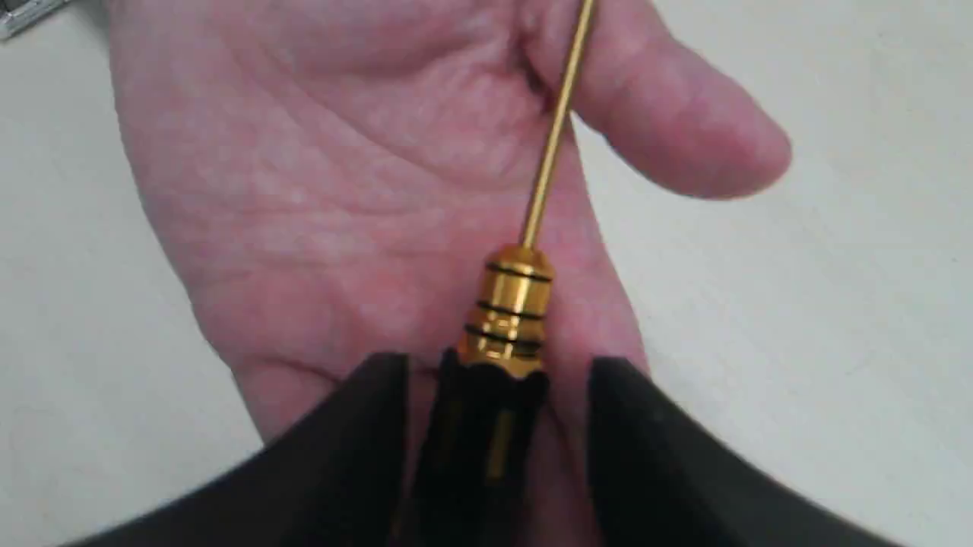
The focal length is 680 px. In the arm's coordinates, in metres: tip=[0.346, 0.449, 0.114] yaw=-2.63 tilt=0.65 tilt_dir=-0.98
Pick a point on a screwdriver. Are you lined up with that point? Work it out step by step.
Screwdriver: pixel (506, 311)
Going straight down, the gripper lands at: (499, 406)
Gap right in the image: about 0.001 m
Gap up in the image: about 0.014 m
Image right, in the arm's axes = (cos(yaw), sin(yaw)) = (cos(-2.63), sin(-2.63)) = (-0.872, -0.490)
Image up, in the arm's axes = (-sin(yaw), cos(yaw)) = (0.490, -0.872)
Move = gap right * image right + gap up * image up = 0.001 * (-0.872, -0.490) + 0.014 * (0.490, -0.872) = (0.006, -0.013) m
Goal = tip + move = (0.346, 0.449) + (0.006, -0.013) = (0.352, 0.436) m
Distance to move = sqrt(0.006^2 + (-0.013)^2) = 0.014 m
Lined up (within 0.02 m)? 0.014 < 0.02, so yes
